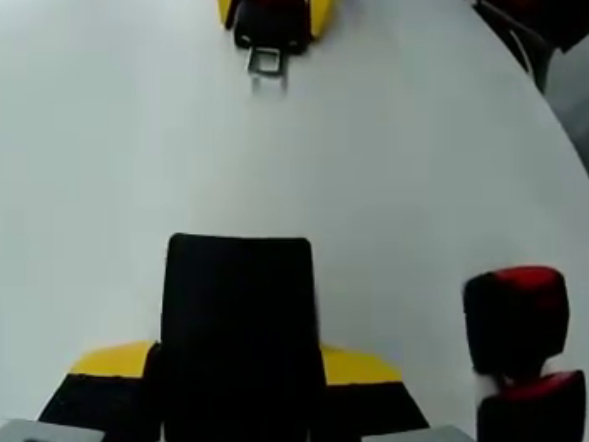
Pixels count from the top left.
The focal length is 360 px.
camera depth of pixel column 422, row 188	0.178m.
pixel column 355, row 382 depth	0.089m.
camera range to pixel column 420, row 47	0.251m.
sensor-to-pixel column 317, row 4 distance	0.207m.
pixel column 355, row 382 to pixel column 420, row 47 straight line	0.258m.
